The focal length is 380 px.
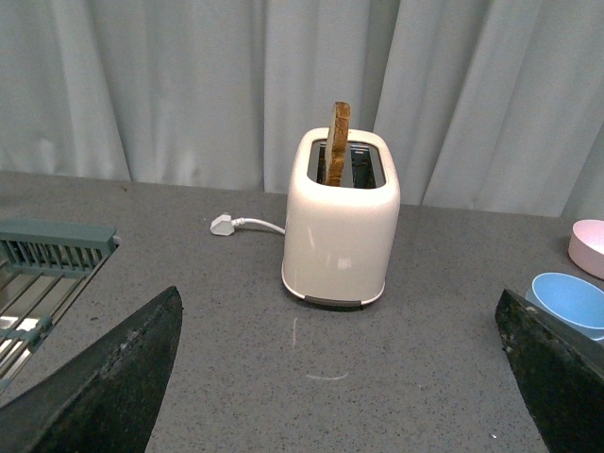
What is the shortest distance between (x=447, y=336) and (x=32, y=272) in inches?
24.38

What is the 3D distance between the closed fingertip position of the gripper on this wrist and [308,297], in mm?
378

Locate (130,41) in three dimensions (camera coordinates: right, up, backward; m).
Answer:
(-0.282, 0.315, -0.616)

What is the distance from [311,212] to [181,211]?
1.115 ft

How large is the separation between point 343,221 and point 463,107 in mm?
349

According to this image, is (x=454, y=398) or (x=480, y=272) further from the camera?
(x=480, y=272)

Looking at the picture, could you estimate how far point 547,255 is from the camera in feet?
2.022

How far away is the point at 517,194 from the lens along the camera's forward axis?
70.2 centimetres

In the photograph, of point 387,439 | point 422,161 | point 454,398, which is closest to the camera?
point 387,439

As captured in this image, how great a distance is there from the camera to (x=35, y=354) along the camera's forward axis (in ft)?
1.341

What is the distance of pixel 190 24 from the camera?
591 mm

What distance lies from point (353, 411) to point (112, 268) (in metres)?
0.381

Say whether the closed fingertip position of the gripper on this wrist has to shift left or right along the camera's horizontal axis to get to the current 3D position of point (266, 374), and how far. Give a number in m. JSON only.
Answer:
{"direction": "left", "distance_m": 0.048}

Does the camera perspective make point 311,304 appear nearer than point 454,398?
No

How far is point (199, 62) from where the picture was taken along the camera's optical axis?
0.618 m

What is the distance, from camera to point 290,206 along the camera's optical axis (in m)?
0.434

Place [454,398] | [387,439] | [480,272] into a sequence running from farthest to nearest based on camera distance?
[480,272], [454,398], [387,439]

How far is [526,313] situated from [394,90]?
1.904 ft

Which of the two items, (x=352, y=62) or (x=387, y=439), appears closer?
(x=387, y=439)

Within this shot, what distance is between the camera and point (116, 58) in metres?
0.633

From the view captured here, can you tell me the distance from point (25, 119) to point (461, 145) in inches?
31.61

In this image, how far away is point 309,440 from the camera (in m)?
0.347

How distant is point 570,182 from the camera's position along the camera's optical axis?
0.680 meters

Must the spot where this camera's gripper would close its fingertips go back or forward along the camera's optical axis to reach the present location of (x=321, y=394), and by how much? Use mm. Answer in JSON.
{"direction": "forward", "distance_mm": 284}

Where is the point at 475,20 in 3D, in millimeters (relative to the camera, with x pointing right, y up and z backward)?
(259, 316, -557)

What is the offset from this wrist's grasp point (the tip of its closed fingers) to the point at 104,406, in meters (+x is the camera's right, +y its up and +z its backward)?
(-0.046, -0.013, 0.035)

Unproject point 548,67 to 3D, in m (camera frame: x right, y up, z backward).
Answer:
(0.383, 0.255, -0.578)
